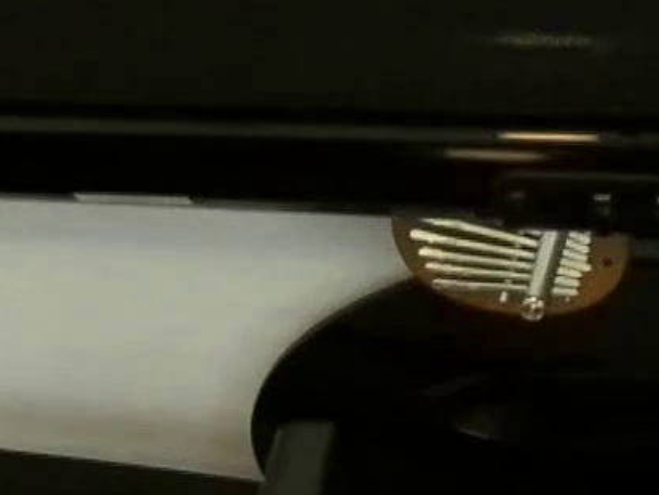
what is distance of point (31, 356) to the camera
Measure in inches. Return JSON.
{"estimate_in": 17.8}
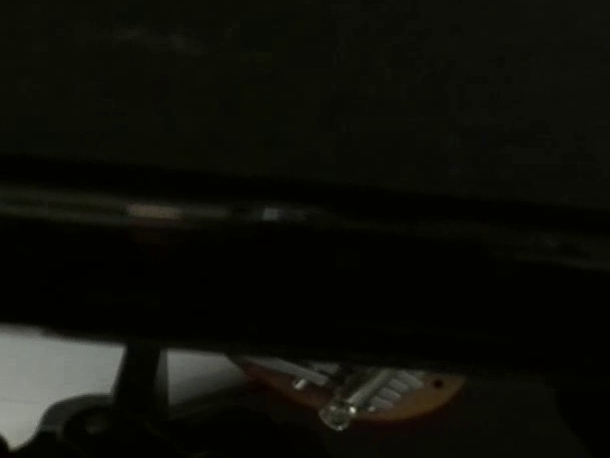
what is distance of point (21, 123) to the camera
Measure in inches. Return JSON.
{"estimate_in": 3.4}
